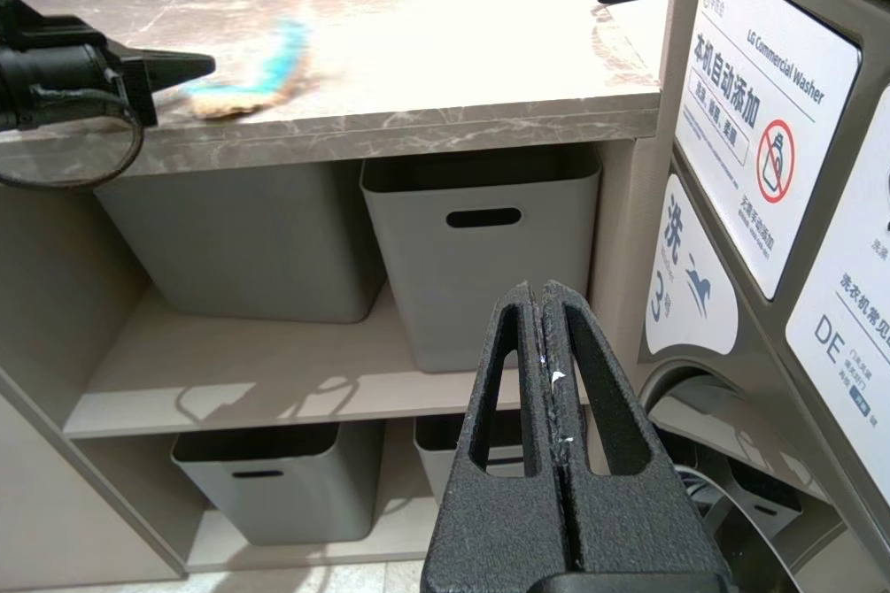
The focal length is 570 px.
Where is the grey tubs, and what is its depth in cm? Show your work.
Location: (481, 257)
Edges: (385, 268), (592, 252)
Span in the image = sqrt((592 - 385)**2 + (268 - 252)**2) = 208 px
Physical span ~ 23.4 cm
Depth = focal length * physical span / span in the image = 570 * 23.4 / 208 = 64.1 cm
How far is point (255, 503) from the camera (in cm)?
92.2
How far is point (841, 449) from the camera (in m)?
0.205
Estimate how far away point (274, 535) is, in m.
1.008
